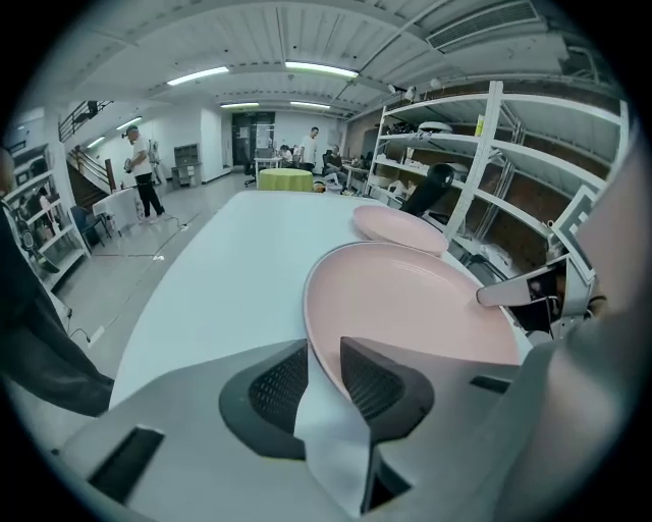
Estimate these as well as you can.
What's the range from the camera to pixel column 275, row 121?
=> 4.48 meters
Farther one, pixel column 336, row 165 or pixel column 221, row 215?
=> Pixel column 336, row 165
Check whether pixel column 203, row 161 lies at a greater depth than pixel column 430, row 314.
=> Yes
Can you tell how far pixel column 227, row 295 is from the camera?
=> 0.17 meters
